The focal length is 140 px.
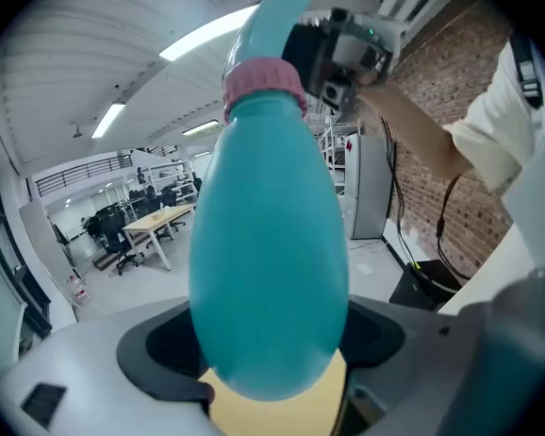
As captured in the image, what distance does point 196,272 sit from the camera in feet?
0.199

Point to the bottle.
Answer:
[270, 259]

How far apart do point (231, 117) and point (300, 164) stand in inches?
2.05

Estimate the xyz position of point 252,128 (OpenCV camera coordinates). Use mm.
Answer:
(-10, -45, 65)

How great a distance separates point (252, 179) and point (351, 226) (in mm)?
2353

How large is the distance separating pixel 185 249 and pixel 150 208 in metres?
1.304

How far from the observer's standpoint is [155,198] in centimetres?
258.0

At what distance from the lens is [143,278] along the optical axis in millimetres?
1688

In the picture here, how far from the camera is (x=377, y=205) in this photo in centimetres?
179.4

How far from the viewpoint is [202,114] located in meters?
2.681

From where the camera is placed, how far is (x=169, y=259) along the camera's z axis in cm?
216.3

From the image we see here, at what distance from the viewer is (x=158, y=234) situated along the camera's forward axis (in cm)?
282.5

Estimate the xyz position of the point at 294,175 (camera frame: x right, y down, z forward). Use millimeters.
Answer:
(10, -19, 62)

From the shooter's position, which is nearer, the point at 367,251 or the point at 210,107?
the point at 367,251

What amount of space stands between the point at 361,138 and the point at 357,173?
0.443m

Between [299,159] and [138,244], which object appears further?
[138,244]

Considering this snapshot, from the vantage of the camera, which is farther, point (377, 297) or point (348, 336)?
point (377, 297)

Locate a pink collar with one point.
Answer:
[262, 81]

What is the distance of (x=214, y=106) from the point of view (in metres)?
2.591
